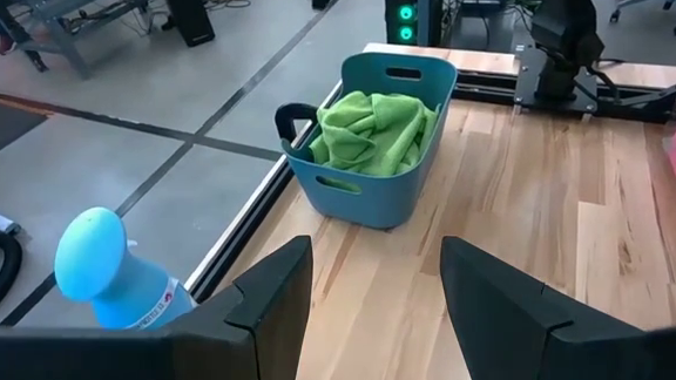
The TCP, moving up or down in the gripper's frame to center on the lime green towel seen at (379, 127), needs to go 4.3 cm down.
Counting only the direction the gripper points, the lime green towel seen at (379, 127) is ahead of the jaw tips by 43.0 cm.
